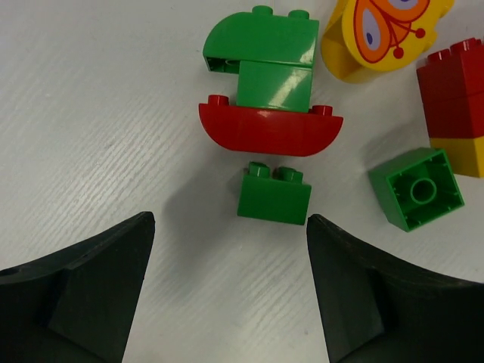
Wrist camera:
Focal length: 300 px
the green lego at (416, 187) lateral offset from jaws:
95 millimetres right
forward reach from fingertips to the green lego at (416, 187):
13 millimetres
